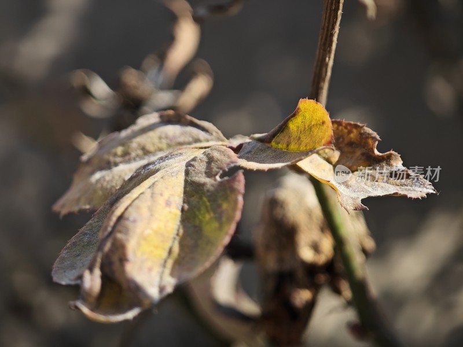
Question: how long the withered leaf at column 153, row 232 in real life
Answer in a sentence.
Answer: Measured end to end, the withered leaf at column 153, row 232 is approximately 0.05 m.

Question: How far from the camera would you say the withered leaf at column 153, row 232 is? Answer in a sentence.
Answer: The camera depth at the withered leaf at column 153, row 232 is 0.17 m.

